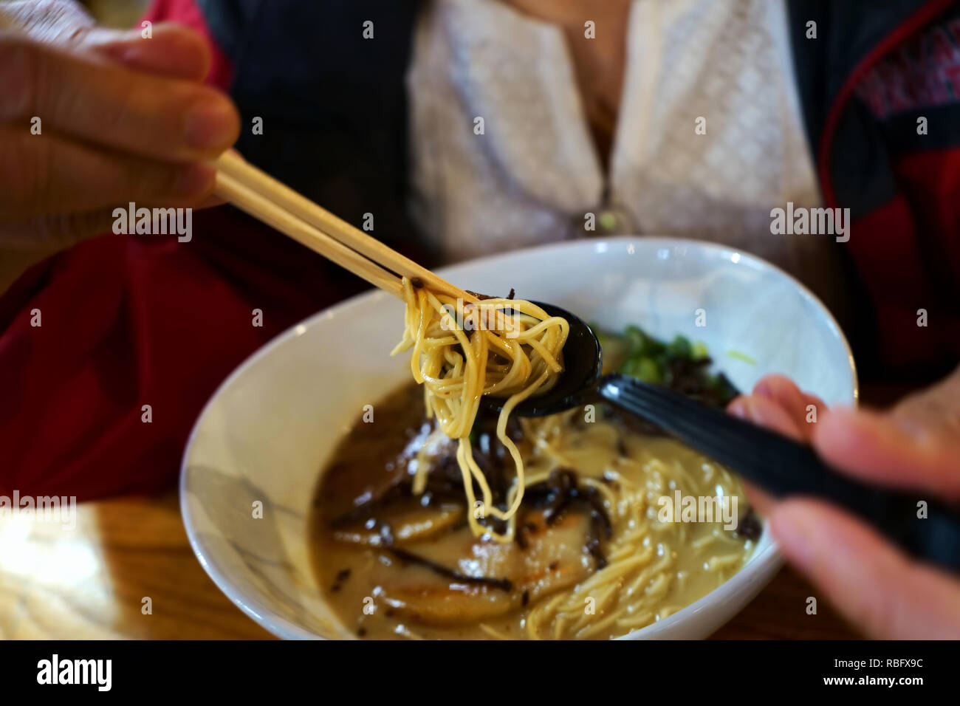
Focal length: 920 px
Work out how long the black fungus strip near <450, 571> is. Measure in inches. Answer: 1.7 inches.
